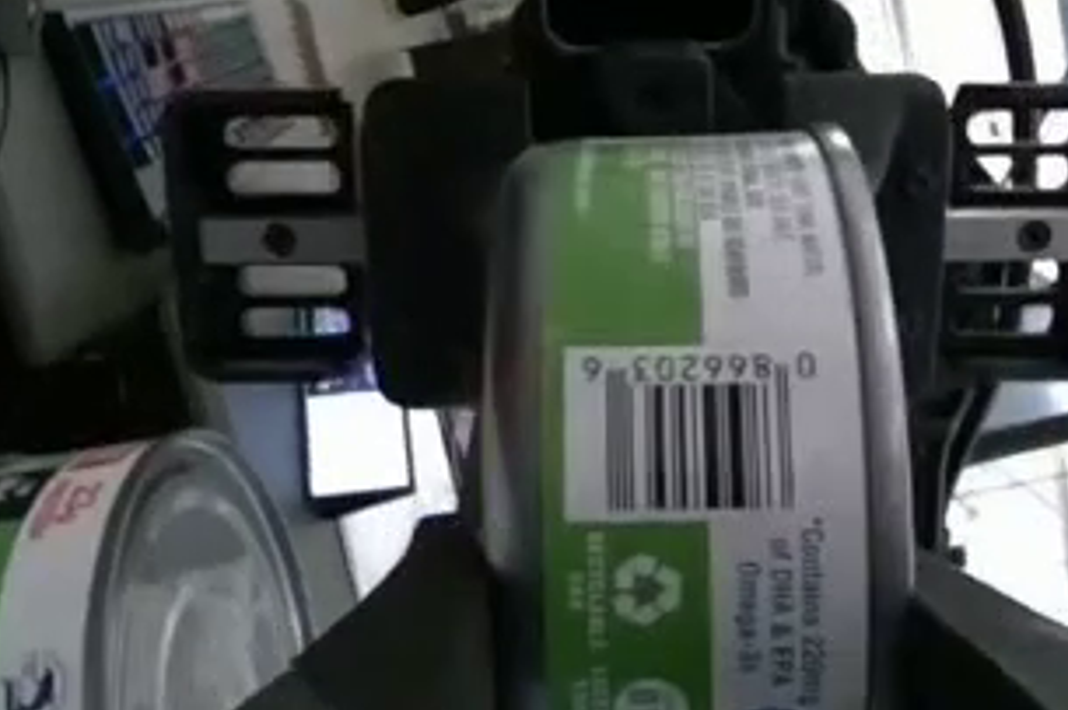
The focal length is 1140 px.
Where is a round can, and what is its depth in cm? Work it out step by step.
Pixel: (688, 431)
Endpoints: (484, 537), (907, 518)
Span in the image = sqrt((907 - 484)^2 + (537 - 518)^2) = 423 px
Actual span ≈ 3.4 cm
Depth = focal length * actual span / span in the image = 1140 * 3.4 / 423 = 9.2 cm
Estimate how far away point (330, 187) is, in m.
0.230
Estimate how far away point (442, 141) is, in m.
0.211
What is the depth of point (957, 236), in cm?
21.5
